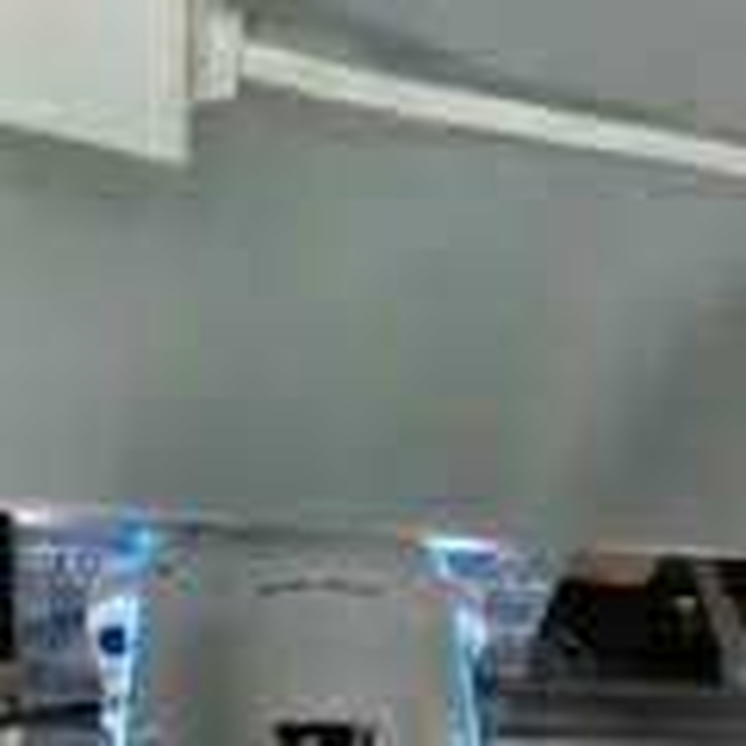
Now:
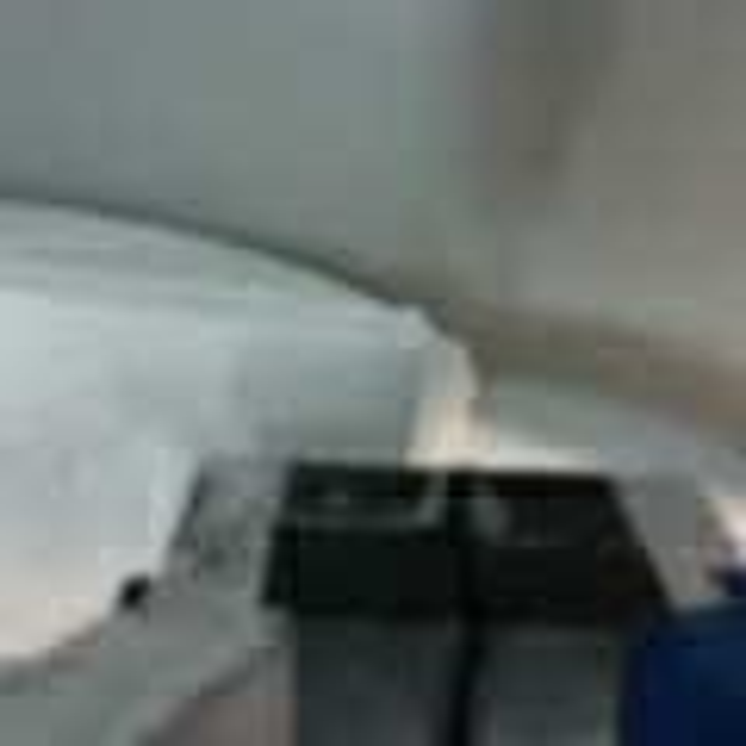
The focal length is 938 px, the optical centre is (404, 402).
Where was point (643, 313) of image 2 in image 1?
out of view
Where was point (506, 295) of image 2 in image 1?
out of view
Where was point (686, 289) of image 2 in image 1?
out of view
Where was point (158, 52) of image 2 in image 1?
out of view
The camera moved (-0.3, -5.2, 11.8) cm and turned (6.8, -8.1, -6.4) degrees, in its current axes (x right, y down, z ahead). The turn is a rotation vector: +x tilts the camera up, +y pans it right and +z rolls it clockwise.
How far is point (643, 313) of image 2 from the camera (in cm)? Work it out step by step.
Same point in image 1: out of view, so can't triangulate
Estimated depth ≈ 8.1 cm
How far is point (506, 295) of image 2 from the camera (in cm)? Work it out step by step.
Same point in image 1: out of view, so can't triangulate
Estimated depth ≈ 8.1 cm
